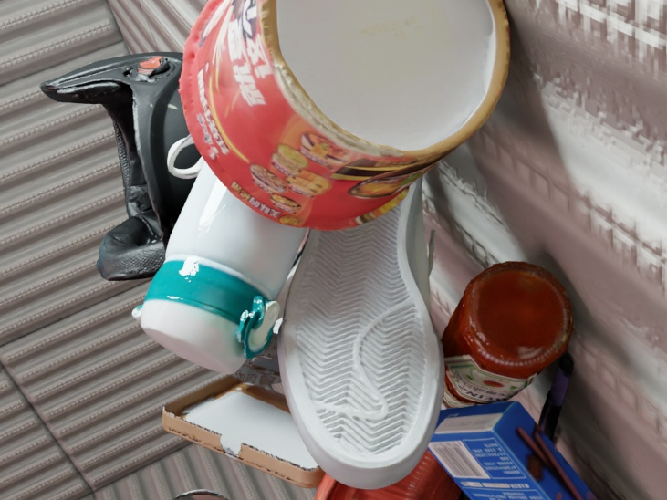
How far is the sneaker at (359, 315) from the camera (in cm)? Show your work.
Edge pixels: (345, 229), (377, 488)
Physical size parallel to the image plane ≈ 15.4 cm
Size in the image = √((377 − 345)² + (488 − 229)²) = 261 px
Focal length ≈ 840 px
Depth = focal length × physical size / size in the image = 840 × 15.4 / 261 = 49.6 cm
